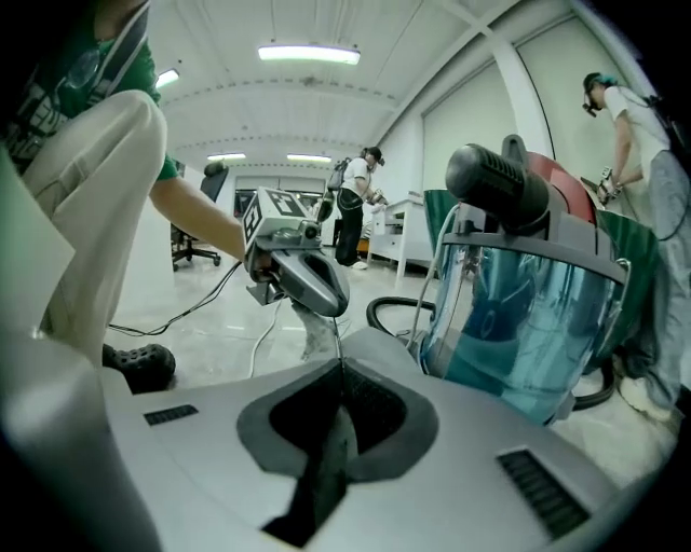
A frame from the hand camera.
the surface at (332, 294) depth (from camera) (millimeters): 166
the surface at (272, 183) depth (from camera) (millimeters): 4541
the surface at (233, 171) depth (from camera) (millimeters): 4188
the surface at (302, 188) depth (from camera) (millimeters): 4732
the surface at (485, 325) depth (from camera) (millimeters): 158
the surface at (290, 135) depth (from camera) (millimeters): 3050
